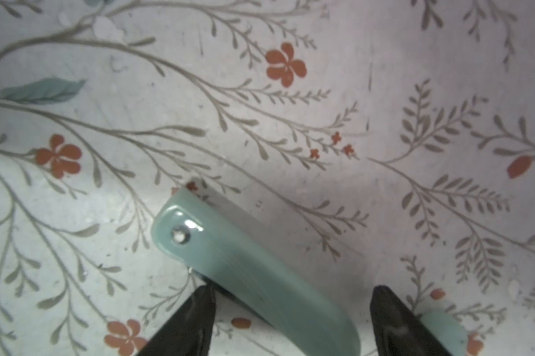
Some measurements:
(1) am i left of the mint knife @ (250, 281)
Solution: No
